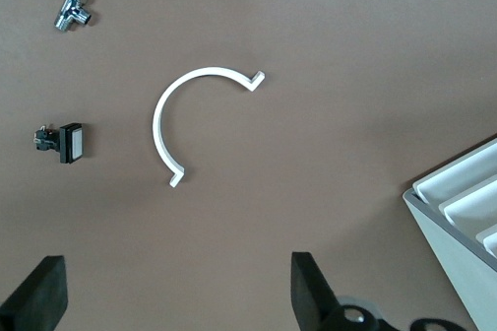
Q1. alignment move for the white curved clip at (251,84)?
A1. Right by 7.1 cm, up by 7.6 cm

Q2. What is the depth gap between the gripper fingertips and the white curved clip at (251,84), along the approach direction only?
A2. Approx. 34.6 cm

